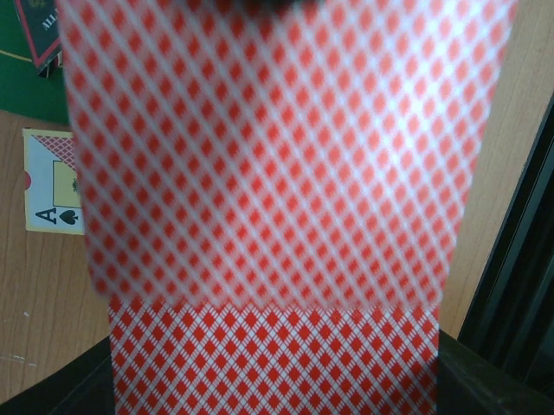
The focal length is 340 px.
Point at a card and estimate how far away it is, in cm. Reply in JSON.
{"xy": [53, 201], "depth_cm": 21.2}
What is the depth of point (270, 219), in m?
0.057
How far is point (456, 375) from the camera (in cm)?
6.0
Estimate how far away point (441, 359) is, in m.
0.064
